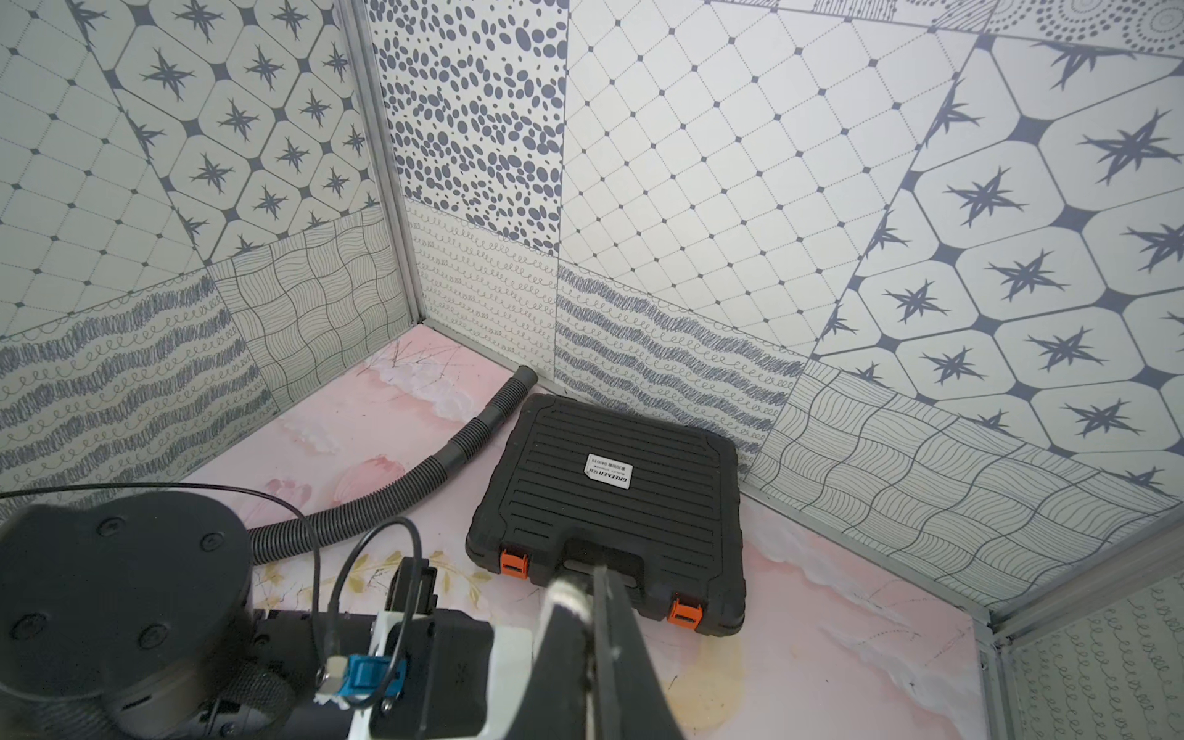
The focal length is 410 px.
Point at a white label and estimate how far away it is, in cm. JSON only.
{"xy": [602, 468], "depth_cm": 63.3}
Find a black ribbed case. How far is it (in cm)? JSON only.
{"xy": [660, 530], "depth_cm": 56.9}
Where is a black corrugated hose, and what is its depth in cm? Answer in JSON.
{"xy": [277, 541], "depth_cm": 55.0}
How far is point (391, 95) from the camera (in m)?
0.72
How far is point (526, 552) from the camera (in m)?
0.54
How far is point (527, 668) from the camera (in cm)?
14.9
